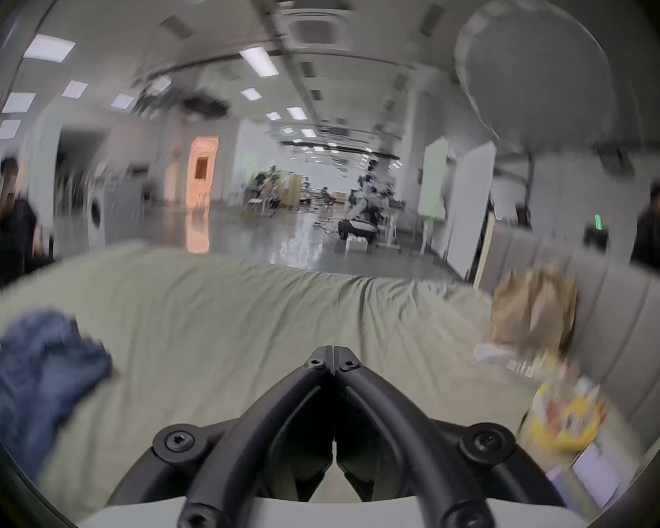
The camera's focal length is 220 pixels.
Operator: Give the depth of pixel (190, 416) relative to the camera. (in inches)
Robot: Its depth is about 10.8 inches.
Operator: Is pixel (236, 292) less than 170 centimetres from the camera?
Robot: Yes
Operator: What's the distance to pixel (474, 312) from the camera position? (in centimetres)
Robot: 67.5 centimetres.
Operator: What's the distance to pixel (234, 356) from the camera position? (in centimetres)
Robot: The camera is 44.6 centimetres from pixel (234, 356).
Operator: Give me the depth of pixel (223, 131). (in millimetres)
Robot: Its depth is about 5081 millimetres.
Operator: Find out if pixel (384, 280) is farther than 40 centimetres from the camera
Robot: Yes
